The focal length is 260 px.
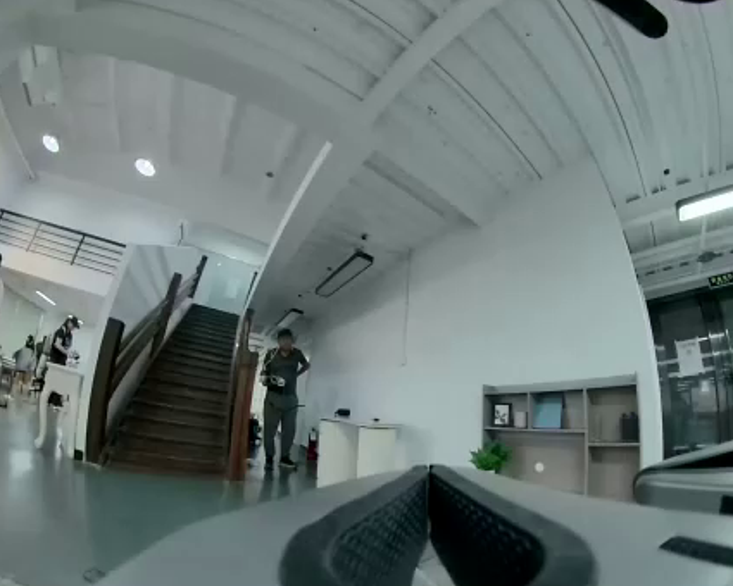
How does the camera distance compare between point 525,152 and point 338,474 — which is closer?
point 525,152

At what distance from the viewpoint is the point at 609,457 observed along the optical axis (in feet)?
2.355

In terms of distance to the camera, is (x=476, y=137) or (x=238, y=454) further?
(x=238, y=454)

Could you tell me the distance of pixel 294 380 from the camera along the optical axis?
324.8cm

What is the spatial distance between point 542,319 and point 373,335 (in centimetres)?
205.7

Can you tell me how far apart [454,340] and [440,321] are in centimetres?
25.9

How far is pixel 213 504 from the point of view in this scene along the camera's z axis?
1483 mm

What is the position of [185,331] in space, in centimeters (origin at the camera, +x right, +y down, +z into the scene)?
(-344.3, 61.6, 459.2)

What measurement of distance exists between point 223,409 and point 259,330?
9.198 feet

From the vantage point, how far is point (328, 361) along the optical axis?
162.68 inches

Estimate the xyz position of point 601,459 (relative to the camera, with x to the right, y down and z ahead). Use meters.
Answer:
(1.083, 0.765, 0.747)

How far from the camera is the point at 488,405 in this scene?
4.471 feet

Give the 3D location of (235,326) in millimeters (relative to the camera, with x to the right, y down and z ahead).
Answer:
(-2927, 674, 5668)

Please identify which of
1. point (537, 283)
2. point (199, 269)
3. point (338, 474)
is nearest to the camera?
point (537, 283)

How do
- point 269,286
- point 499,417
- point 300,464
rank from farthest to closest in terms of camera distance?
point 269,286 → point 300,464 → point 499,417

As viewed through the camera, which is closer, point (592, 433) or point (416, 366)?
point (592, 433)

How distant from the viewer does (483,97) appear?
4.411 ft

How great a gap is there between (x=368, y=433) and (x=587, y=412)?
145.8 centimetres

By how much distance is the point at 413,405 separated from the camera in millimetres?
2105

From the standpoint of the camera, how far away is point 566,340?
1.159 meters

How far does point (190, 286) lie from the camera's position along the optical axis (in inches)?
218.50

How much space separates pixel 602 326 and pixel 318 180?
207.3 centimetres

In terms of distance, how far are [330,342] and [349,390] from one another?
3.996 ft
